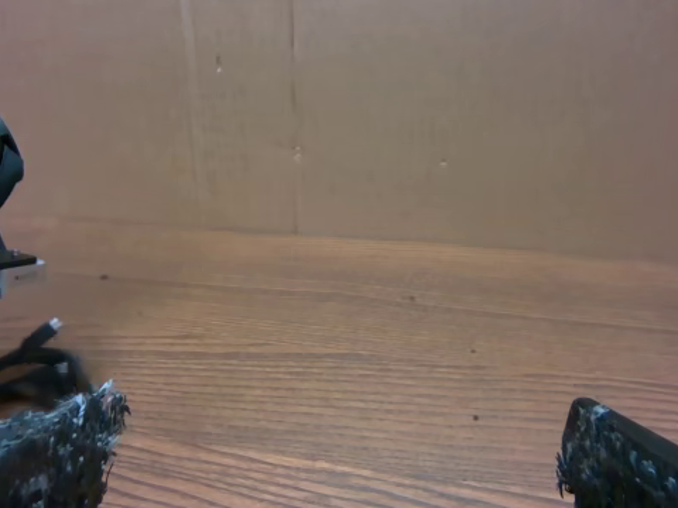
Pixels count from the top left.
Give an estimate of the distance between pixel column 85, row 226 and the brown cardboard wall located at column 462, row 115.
Roughly 567 mm

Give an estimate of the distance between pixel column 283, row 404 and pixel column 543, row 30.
Roughly 486 mm

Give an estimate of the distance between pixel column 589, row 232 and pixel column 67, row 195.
Roughly 754 mm

